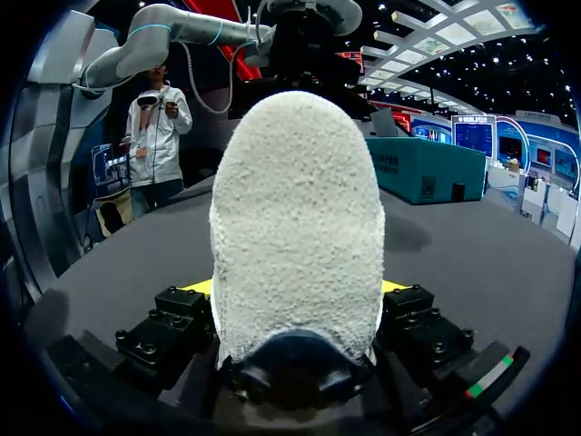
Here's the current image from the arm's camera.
Is it the case that point [438, 99] lies farther from the camera than point [403, 302]?
a. No b. Yes
Answer:
b
What depth would a depth sensor at the camera report for point [240, 264]?
a. 2.2in b. 1.4in
Answer:
a
How far is point [175, 307] from where the picture was taken?
a. 2.4in b. 0.8in c. 1.4in
Answer:
a
